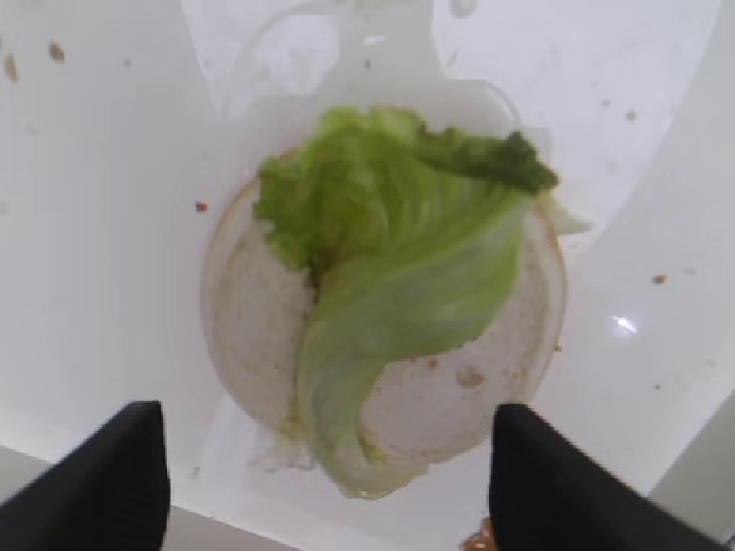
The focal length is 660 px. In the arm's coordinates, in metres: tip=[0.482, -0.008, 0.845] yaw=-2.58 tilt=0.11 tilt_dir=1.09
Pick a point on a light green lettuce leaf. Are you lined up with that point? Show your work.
Light green lettuce leaf: pixel (396, 285)
Where the gripper would land: (346, 334)
Offset right in the picture ≈ 0.011 m
Offset up in the picture ≈ 0.014 m
Picture right, in the arm's axes = (cos(yaw), sin(yaw)) = (cos(-2.58), sin(-2.58)) = (-0.846, -0.533)
Picture up, in the arm's axes = (-sin(yaw), cos(yaw)) = (0.533, -0.846)
Move = offset right × picture right + offset up × picture up = 0.011 × (-0.846, -0.533) + 0.014 × (0.533, -0.846) = (-0.002, -0.018) m
New position = tip + move = (0.482, -0.008) + (-0.002, -0.018) = (0.480, -0.026) m
Length of the move = √((-0.002)² + (-0.018)²) = 0.018 m
Lined up (within 0.02 m)? 0.018 < 0.02, so yes
